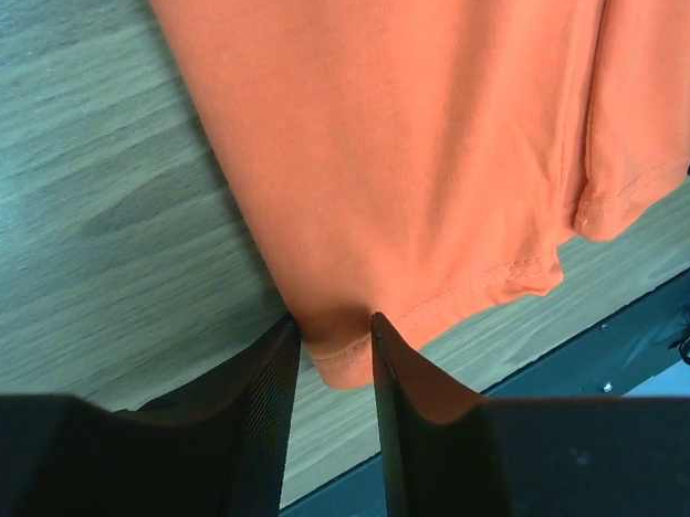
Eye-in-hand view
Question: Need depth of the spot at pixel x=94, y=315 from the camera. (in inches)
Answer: 4.6 in

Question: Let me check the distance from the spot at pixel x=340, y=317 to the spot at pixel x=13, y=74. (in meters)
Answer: 0.103 m

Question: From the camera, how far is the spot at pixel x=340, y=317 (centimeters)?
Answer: 14.4 cm

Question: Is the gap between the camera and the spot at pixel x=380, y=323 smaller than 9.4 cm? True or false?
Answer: false

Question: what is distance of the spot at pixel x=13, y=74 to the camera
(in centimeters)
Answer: 8.4 cm

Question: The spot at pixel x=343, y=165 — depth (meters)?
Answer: 0.118 m

